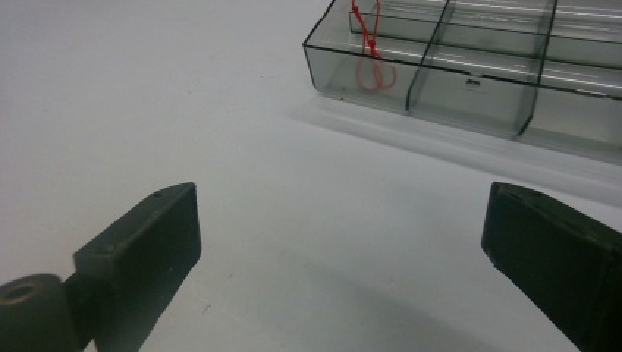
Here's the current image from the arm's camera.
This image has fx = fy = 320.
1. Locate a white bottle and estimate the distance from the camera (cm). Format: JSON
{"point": null, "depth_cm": null}
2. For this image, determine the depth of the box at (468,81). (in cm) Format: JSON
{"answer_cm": 14.8}
